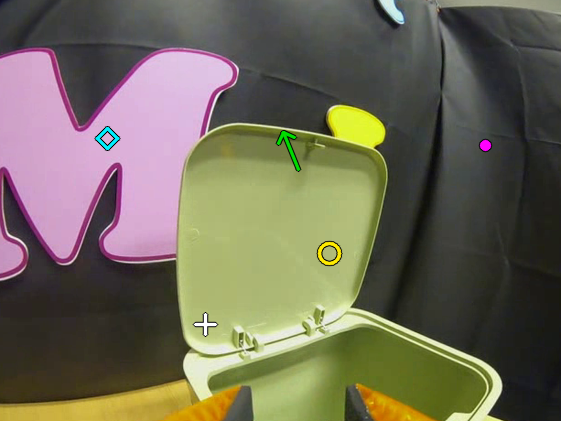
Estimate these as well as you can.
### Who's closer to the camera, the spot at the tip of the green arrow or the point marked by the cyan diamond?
The spot at the tip of the green arrow.

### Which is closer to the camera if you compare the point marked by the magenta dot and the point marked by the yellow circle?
The point marked by the yellow circle.

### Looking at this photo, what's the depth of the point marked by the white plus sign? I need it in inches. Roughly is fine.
8in.

